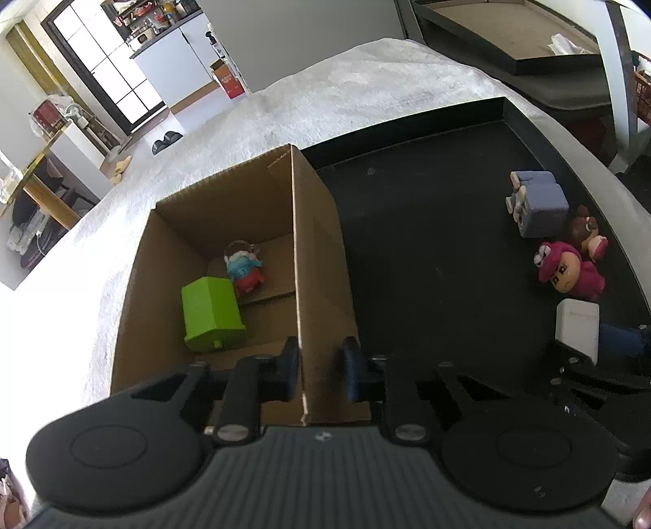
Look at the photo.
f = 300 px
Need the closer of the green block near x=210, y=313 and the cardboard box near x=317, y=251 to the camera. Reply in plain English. Weighing the green block near x=210, y=313 against the cardboard box near x=317, y=251 for camera distance, the nearer is the cardboard box.
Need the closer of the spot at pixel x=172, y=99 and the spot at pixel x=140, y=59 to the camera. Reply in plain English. Weighing the spot at pixel x=172, y=99 against the spot at pixel x=140, y=59 for camera distance, the nearer is the spot at pixel x=140, y=59.
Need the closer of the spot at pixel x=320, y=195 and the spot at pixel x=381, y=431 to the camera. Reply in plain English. Weighing the spot at pixel x=320, y=195 against the spot at pixel x=381, y=431 for camera distance, the nearer is the spot at pixel x=381, y=431.
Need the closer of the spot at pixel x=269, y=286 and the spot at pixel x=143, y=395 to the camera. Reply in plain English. Weighing the spot at pixel x=269, y=286 against the spot at pixel x=143, y=395 for camera distance, the nearer is the spot at pixel x=143, y=395.
